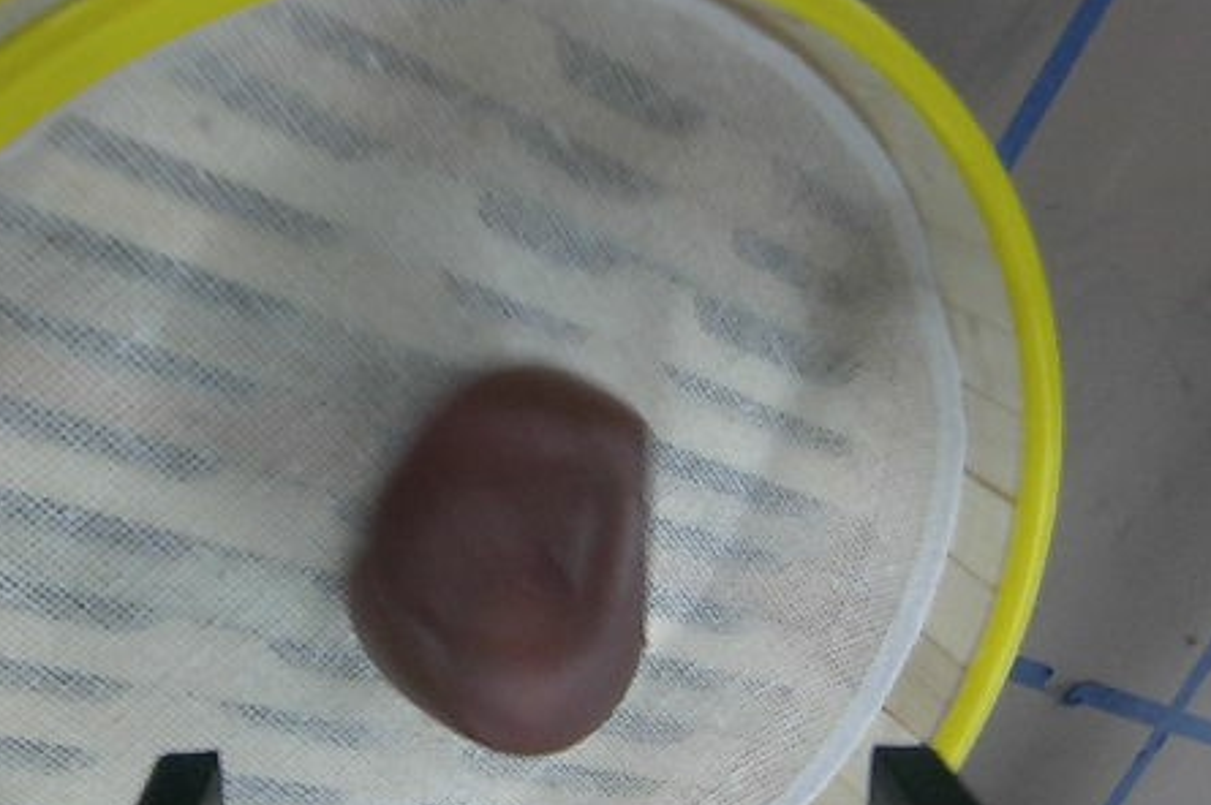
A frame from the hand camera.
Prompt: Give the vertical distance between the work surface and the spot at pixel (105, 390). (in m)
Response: 0.089

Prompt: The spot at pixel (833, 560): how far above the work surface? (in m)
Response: 0.091

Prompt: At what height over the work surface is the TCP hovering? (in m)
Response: 0.154

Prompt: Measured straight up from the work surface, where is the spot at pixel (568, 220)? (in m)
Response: 0.088

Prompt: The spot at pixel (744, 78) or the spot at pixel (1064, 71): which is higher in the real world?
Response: spot at pixel (744, 78)

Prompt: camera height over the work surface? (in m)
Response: 0.266

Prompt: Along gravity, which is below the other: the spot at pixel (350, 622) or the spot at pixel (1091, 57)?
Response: spot at pixel (1091, 57)

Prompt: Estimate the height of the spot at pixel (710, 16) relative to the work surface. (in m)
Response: 0.099

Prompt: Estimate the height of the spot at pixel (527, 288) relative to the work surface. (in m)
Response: 0.087

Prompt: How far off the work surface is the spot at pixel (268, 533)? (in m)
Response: 0.087

